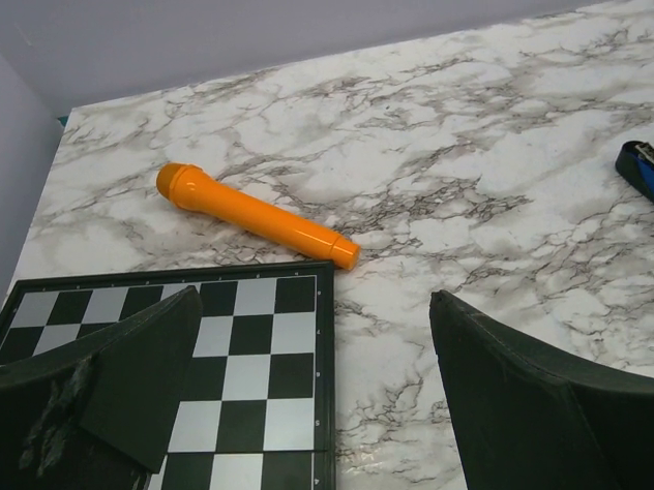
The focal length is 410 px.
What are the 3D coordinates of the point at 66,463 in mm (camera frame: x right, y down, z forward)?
(-49, 41, 75)

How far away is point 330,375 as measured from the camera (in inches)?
12.15

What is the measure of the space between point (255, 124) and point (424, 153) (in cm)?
22.1

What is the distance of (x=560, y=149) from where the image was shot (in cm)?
43.6

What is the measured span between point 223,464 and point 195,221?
252mm

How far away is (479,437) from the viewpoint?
0.100m

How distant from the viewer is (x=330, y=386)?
0.998 ft

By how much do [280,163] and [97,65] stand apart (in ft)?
1.076

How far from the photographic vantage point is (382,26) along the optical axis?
582 mm

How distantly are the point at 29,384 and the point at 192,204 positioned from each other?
1.220 feet

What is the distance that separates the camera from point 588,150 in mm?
430

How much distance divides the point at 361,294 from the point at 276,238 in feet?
0.321

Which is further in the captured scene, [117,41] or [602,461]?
[117,41]

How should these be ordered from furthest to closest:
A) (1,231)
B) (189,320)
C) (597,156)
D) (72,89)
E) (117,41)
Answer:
(72,89)
(117,41)
(1,231)
(597,156)
(189,320)

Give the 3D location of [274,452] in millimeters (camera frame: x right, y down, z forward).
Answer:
(-37, 147, 283)

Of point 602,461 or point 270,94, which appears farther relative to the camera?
point 270,94

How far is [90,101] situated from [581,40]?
706mm

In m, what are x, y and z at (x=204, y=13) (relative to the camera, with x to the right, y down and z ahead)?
(-0.164, -0.308, 0.539)

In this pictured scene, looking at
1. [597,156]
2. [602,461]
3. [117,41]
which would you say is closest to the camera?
[602,461]

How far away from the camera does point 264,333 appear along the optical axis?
1.100 ft

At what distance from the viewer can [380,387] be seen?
0.319 metres

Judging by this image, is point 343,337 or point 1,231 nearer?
point 343,337

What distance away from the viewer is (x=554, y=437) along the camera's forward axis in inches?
2.62
